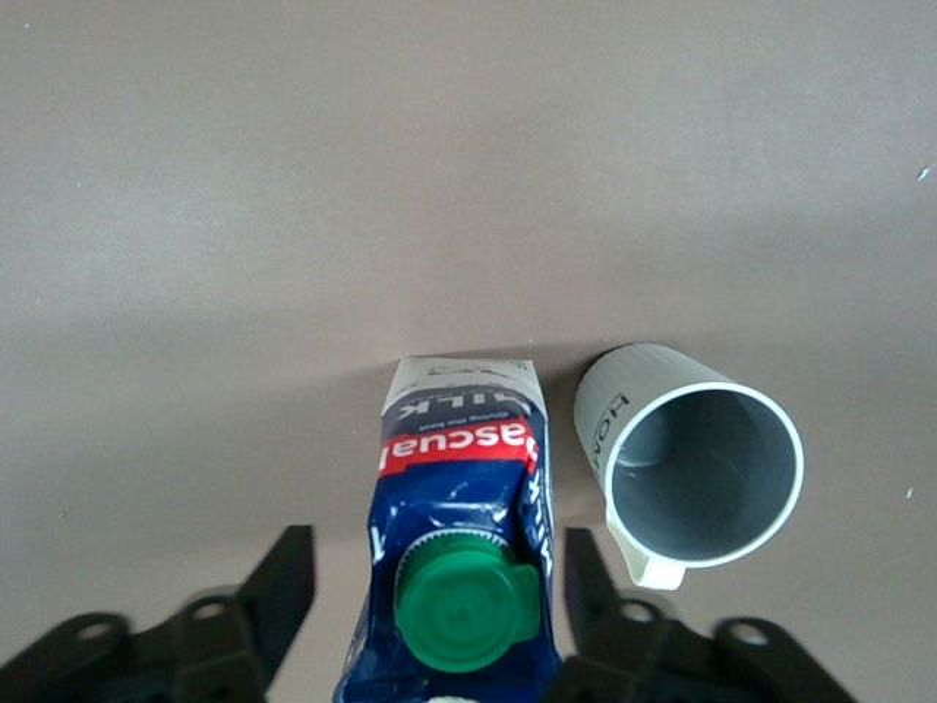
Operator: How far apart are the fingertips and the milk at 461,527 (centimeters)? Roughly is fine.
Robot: 3 centimeters
